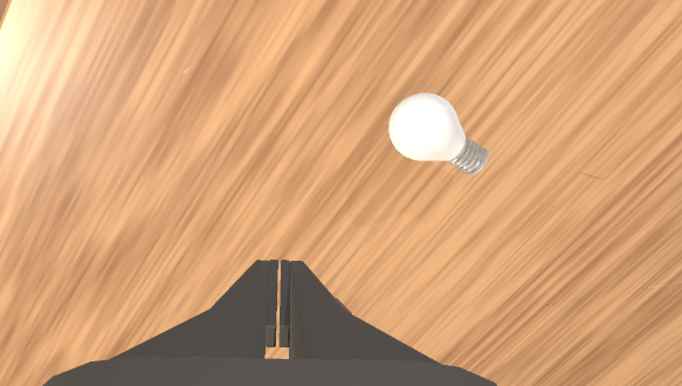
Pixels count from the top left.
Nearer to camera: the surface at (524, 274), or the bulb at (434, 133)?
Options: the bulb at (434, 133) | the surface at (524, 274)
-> the bulb at (434, 133)
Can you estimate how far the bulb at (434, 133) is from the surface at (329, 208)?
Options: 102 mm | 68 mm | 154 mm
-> 68 mm
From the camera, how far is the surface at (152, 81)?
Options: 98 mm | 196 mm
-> 196 mm
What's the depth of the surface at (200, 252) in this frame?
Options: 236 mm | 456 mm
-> 236 mm
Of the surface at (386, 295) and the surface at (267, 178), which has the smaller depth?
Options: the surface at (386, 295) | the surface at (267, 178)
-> the surface at (267, 178)
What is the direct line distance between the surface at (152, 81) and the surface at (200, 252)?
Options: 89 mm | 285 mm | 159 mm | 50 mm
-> 89 mm
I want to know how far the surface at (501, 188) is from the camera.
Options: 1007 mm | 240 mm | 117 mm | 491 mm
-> 240 mm
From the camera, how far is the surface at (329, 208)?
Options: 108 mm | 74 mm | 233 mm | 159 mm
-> 233 mm
